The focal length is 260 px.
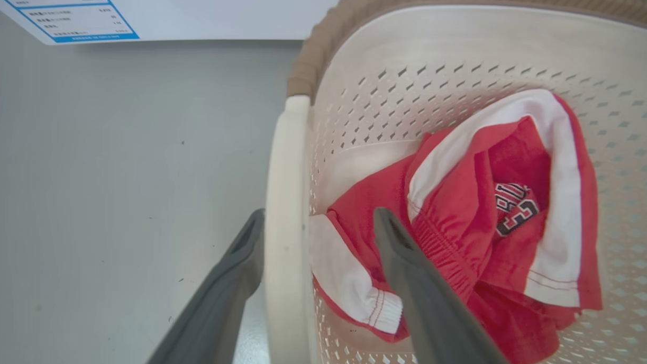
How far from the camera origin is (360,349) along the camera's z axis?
18.1 centimetres

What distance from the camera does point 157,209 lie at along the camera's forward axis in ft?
0.715

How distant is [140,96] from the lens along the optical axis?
0.231m

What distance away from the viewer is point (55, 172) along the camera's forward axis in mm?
212

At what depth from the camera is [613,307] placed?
0.195 metres

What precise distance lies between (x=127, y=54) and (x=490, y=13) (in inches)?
11.18

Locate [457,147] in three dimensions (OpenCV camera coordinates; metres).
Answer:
(0.091, -0.023, 0.175)

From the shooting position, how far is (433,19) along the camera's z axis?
13.1 cm

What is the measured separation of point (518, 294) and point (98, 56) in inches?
15.63

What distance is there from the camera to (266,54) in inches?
9.96

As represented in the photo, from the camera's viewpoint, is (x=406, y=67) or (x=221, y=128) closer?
(x=406, y=67)

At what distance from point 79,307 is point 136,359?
0.062 metres

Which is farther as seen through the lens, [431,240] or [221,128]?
[221,128]

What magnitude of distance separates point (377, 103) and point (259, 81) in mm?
123

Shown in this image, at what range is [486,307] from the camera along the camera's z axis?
187mm

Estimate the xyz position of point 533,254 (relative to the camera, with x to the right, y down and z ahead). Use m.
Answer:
(0.143, 0.049, 0.167)

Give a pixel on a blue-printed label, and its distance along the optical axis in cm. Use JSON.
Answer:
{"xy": [64, 16], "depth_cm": 18.4}
